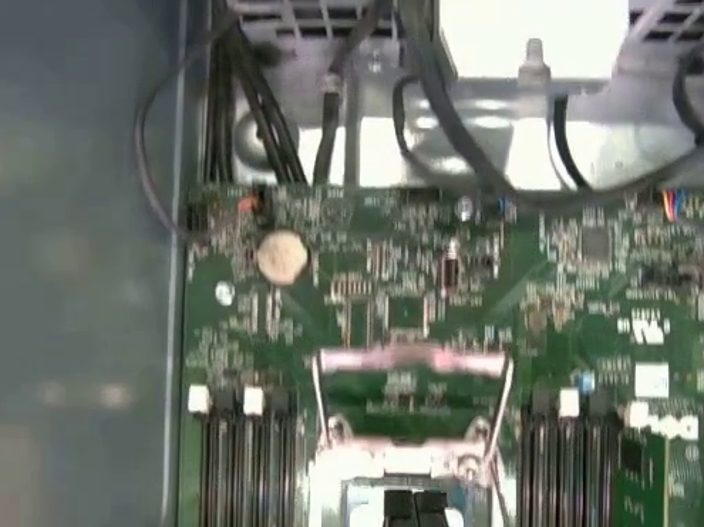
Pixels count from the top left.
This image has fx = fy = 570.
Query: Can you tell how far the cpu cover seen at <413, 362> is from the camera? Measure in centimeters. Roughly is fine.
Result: 22cm
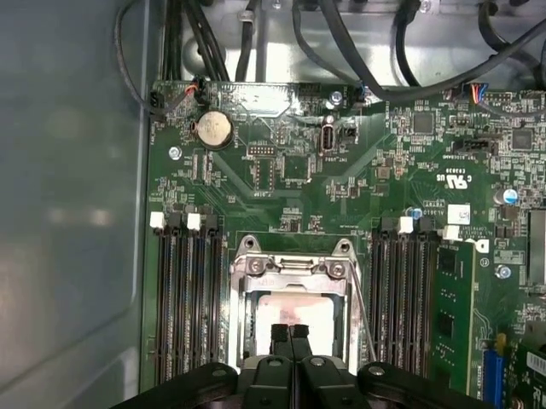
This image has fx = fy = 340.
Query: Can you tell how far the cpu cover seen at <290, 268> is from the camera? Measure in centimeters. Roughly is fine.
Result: 19cm
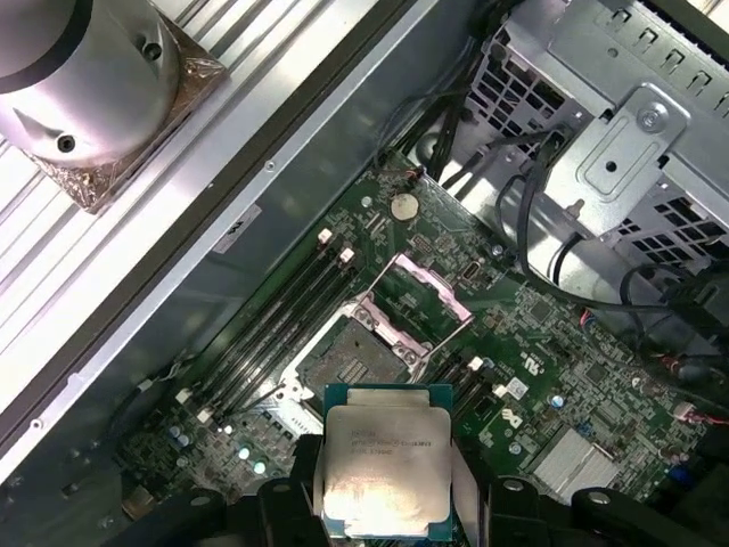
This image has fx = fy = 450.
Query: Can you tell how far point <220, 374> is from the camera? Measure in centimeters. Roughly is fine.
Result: 32cm
